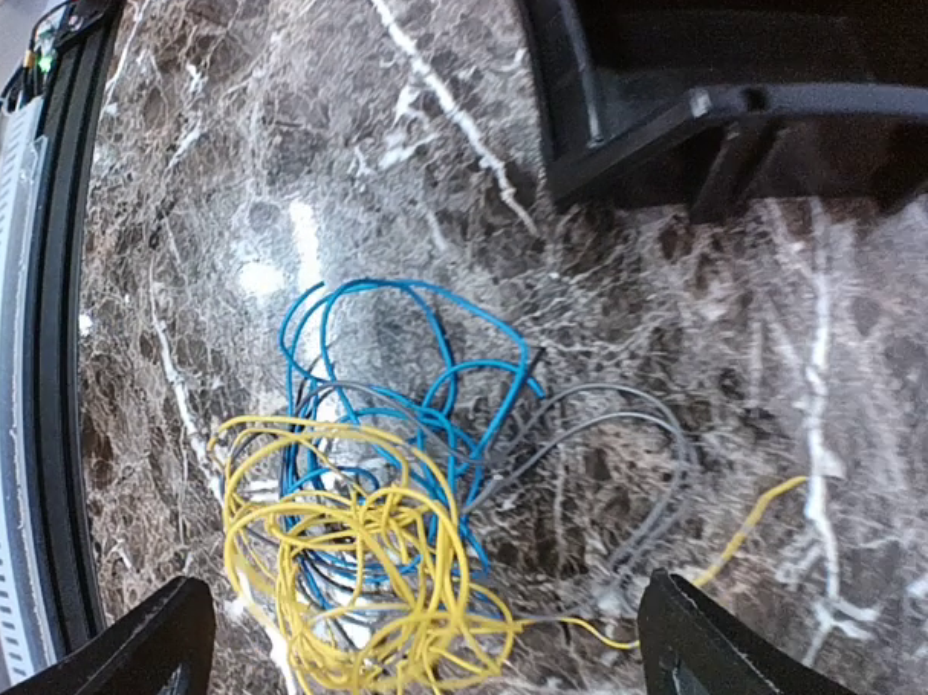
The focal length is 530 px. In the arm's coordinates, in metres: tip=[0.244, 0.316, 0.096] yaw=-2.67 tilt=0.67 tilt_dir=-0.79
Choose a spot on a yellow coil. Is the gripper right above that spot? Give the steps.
Yellow coil: at (355, 576)
Going straight down, the gripper lands at: (486, 537)
Gap right in the picture ≈ -0.049 m
Gap up in the picture ≈ -0.017 m
Picture right, in the arm's axes = (cos(yaw), sin(yaw)) = (cos(-2.67), sin(-2.67)) = (-0.891, -0.454)
Picture up, in the arm's axes = (-sin(yaw), cos(yaw)) = (0.454, -0.891)
Move = gap right * picture right + gap up * picture up = -0.049 * (-0.891, -0.454) + (-0.017) * (0.454, -0.891) = (0.036, 0.037) m
Target = tip + move = (0.244, 0.316) + (0.036, 0.037) = (0.280, 0.353) m
Distance to move = sqrt(0.036^2 + 0.037^2) = 0.052 m
Lined up (within 0.02 m)? 0.052 >= 0.02, so no
